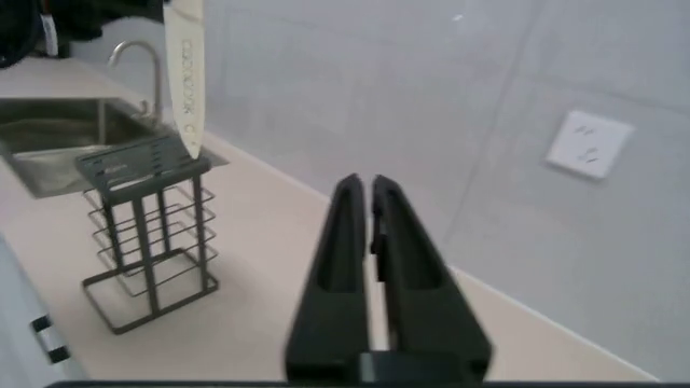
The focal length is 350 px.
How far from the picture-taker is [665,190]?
0.504 metres

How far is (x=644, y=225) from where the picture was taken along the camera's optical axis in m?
0.528

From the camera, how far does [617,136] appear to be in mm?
523

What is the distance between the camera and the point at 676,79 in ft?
1.548

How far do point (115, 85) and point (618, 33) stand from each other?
1.585 meters

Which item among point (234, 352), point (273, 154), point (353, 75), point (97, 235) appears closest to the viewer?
point (234, 352)

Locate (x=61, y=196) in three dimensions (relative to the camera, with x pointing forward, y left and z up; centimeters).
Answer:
(69.9, 55.9, -0.4)

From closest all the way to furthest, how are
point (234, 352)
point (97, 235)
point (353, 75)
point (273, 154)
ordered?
point (234, 352) < point (97, 235) < point (353, 75) < point (273, 154)

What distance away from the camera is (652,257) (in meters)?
0.529

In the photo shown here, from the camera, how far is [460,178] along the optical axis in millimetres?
688

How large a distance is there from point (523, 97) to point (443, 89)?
143mm

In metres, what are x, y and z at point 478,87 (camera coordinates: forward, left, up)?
(0.632, -0.244, 0.192)

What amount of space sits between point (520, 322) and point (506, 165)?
27.7 cm

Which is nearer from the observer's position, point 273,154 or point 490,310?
point 490,310

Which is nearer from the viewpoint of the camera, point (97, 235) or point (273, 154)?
point (97, 235)

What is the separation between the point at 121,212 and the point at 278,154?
44.1cm

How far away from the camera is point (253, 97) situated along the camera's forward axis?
40.63 inches

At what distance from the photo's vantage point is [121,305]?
1.621 ft

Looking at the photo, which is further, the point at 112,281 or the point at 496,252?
the point at 496,252

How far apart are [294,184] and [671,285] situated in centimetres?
74.4

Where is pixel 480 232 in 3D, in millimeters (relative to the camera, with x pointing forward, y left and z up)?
(687, -269, -74)

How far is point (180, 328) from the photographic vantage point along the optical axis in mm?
482

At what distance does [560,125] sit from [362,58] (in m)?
0.412
